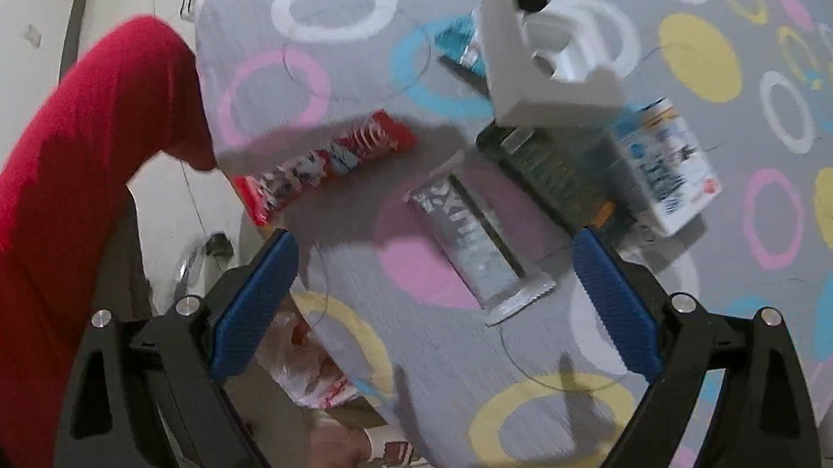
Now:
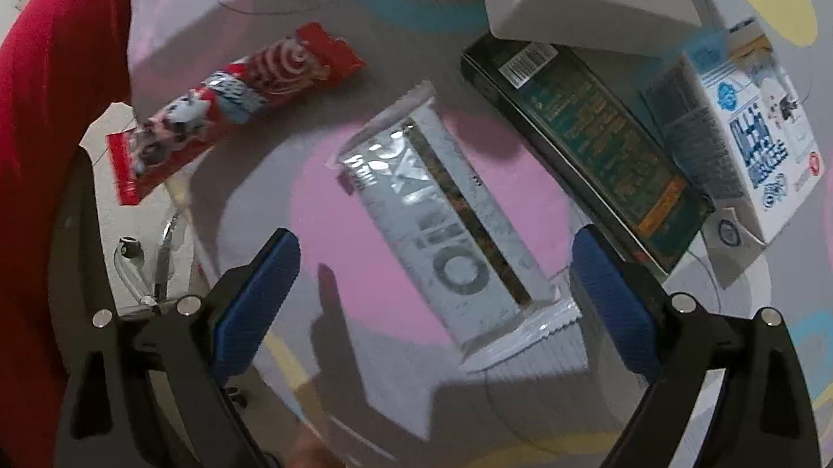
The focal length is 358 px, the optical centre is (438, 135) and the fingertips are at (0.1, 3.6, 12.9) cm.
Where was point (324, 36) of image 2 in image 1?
[389, 120]
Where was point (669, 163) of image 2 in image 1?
[603, 193]
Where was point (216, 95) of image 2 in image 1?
[330, 157]
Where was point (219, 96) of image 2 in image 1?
[332, 157]
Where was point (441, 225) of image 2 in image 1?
[472, 232]
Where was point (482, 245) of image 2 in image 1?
[495, 242]
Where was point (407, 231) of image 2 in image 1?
[452, 237]
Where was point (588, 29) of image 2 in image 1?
[551, 118]
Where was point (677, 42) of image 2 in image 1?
[606, 120]
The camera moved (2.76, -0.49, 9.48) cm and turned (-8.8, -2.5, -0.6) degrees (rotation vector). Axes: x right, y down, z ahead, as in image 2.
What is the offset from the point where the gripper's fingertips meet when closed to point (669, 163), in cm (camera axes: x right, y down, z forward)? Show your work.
Same point in image 1: (603, 193)
Lens distortion: too large to triangulate
Estimated depth ~ 11.7 cm
Right of the camera ~ 8.9 cm
Down from the camera ~ 1.1 cm
Offset = (right, down, depth) - fingertips = (8.9, 1.1, 11.7) - (0.1, 3.6, 12.9) = (8.8, -2.5, -1.2) cm
Between the fingers? no
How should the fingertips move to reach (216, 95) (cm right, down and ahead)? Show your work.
Same point in image 1: (330, 157)
Lens distortion: too large to triangulate
Estimated depth ~ 11.4 cm
Right of the camera ~ -8.3 cm
Down from the camera ~ -1.5 cm
Offset = (right, down, depth) - fingertips = (-8.3, -1.5, 11.4) - (0.1, 3.6, 12.9) = (-8.4, -5.1, -1.5) cm
Between the fingers? no
